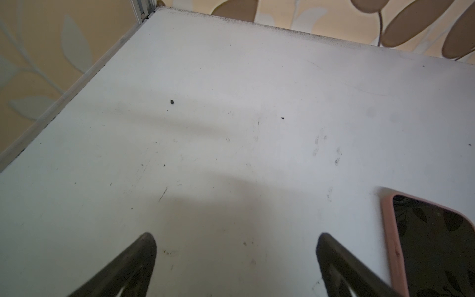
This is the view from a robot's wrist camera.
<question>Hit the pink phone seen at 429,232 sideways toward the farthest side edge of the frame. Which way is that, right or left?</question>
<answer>left</answer>
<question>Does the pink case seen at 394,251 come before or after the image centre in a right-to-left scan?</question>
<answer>before</answer>
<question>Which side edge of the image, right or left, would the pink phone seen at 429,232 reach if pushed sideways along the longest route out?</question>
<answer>left</answer>
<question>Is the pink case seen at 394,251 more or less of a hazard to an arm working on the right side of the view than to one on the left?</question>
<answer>more</answer>
